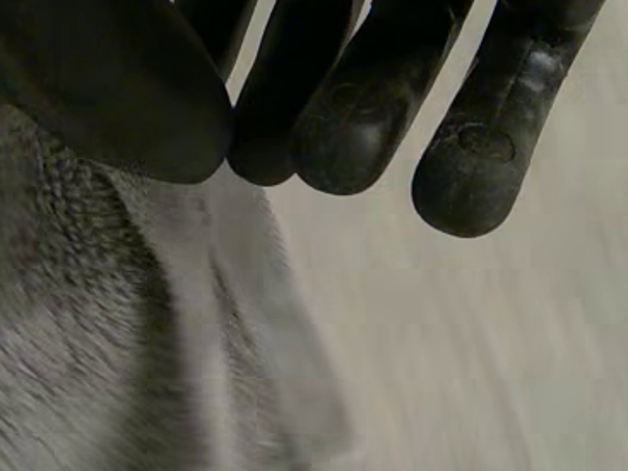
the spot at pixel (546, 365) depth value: 53.6 centimetres
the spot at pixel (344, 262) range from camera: 56.4 centimetres
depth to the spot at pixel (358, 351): 55.8 centimetres
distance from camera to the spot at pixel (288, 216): 57.3 centimetres
